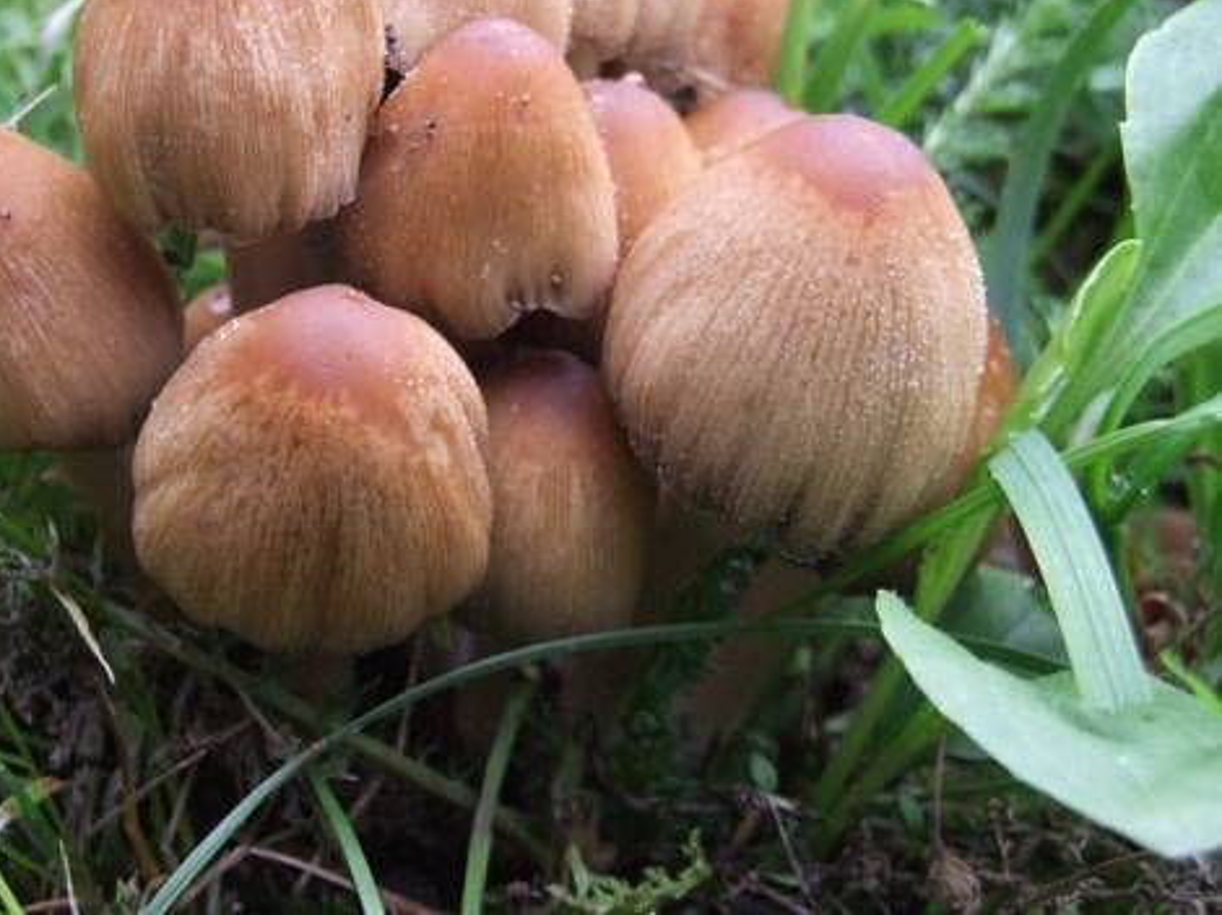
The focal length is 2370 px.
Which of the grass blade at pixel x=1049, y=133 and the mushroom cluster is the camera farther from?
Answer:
the grass blade
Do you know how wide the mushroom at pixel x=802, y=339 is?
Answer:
1.0 inches
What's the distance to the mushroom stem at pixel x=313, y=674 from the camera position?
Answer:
7.4 inches
